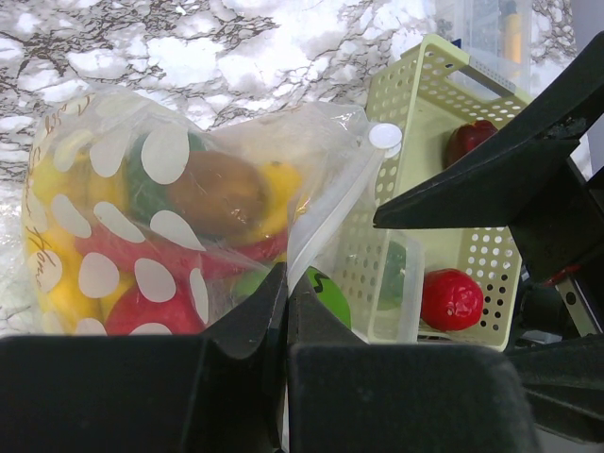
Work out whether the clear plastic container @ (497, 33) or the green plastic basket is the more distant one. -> the clear plastic container
